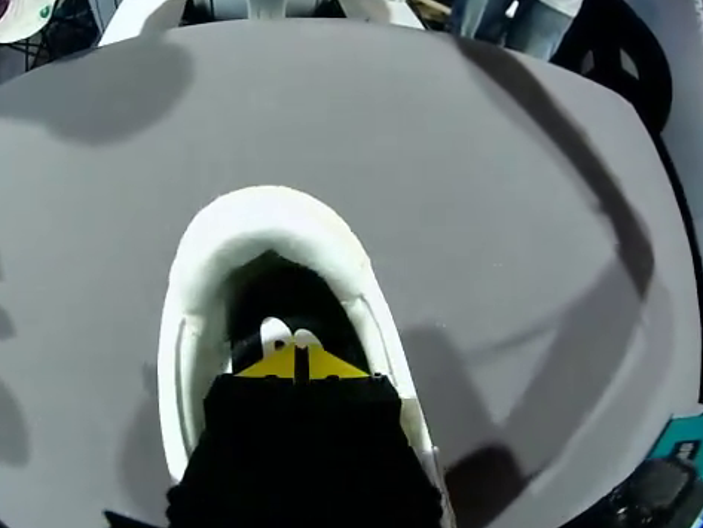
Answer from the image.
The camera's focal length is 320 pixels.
**Question:** What's the depth to point (516, 214)?
A) 9.3 inches
B) 5.9 inches
**Answer:** A)

**Question:** Looking at this photo, what's the depth of point (72, 155)?
A) 10.3 inches
B) 6.3 inches
C) 17.0 inches
**Answer:** B)

**Question:** how far away is point (520, 275) from the camera in this shot
A) 8.7 inches
B) 17.2 inches
**Answer:** A)

**Question:** Of point (83, 213) and point (517, 307), which has the smaller depth?
A) point (517, 307)
B) point (83, 213)
**Answer:** B)

